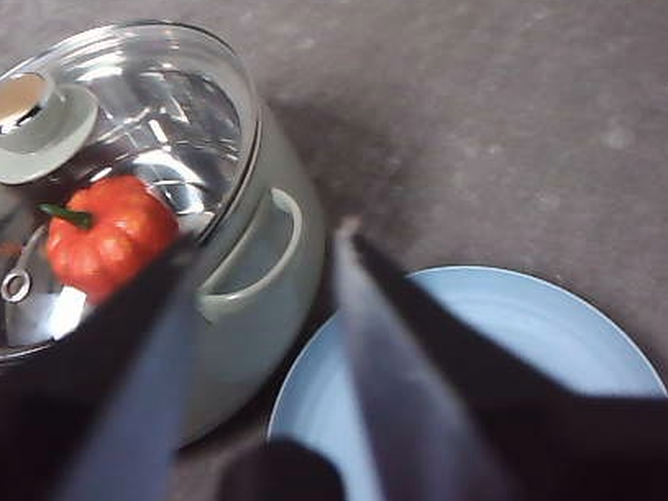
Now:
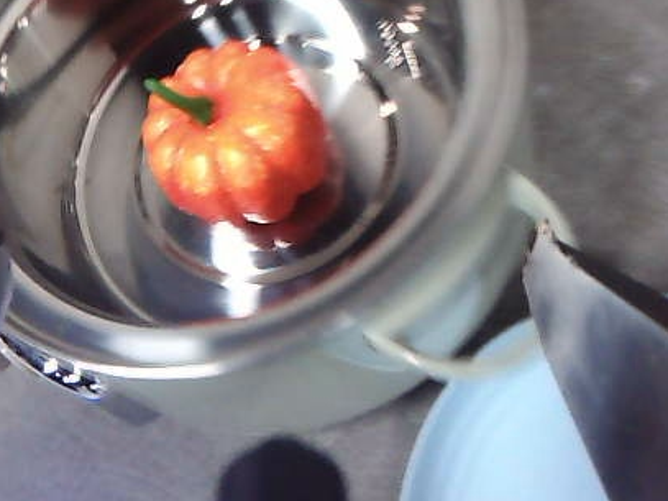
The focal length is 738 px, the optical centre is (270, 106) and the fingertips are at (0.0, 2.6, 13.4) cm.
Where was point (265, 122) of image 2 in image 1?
[126, 215]
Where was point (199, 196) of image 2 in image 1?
[86, 275]
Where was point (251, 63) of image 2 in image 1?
[116, 184]
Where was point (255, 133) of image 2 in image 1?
[121, 224]
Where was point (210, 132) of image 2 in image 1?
[90, 232]
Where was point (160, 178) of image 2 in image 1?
[59, 272]
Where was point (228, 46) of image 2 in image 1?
[100, 182]
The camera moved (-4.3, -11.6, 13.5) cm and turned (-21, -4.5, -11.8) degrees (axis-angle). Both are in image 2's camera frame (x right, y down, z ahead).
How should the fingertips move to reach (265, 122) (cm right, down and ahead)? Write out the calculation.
Same point in image 1: (126, 215)
Lens distortion: small
Corrected for the turn = (126, 215) rotated by (21, 4.5, 11.8) degrees = (192, -83)
Parallax in y = -83 - 122 = -205 px
Pixels from centre = -83 - 106 = -189 px
Depth = (focal length × move down - pixels from centre × move ahead) / parallax = (738 × (-11.6) - (-189) × 13.5) / (-205) = (-8560.8 - (-2551.5)) / (-205) = -6009.3 / (-205) = 29.3 cm
Right of the camera = (x - centre x) × depth / focal length = (265 - 270) × 29.3 / 738 = -0.2 cm
Down from the camera = (y - centre y) × depth / focal length = (122 - 106) × 29.3 / 738 = 0.6 cm
From the fingertips = (right, down, depth) - fingertips = (-0.2, 0.6, 29.3) - (0.0, 2.6, 13.4) = (-0.2, -2.0, 15.9) cm
If I closed now, would that point be between the fingertips? no
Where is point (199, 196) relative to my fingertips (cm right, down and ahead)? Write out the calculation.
Same point in image 1: (86, 275)
Lens distortion: small
Corrected for the turn = (86, 275) rotated by (21, 4.5, 11.8) degrees = (146, -32)
Parallax in y = -32 - 196 = -228 px
Pixels from centre = -32 - 106 = -138 px
Depth = (focal length × move down - pixels from centre × move ahead) / parallax = (738 × (-11.6) - (-138) × 13.5) / (-228) = (-8560.8 - (-1863)) / (-228) = -6697.8 / (-228) = 29.4 cm
Right of the camera = (x - centre x) × depth / focal length = (199 - 270) × 29.4 / 738 = -2.8 cm
Down from the camera = (y - centre y) × depth / focal length = (196 - 106) × 29.4 / 738 = 3.6 cm
From the fingertips = (right, down, depth) - fingertips = (-2.8, 3.6, 29.4) - (0.0, 2.6, 13.4) = (-2.8, 1.0, 16.0) cm
If I closed now, would that point be between the fingertips? no
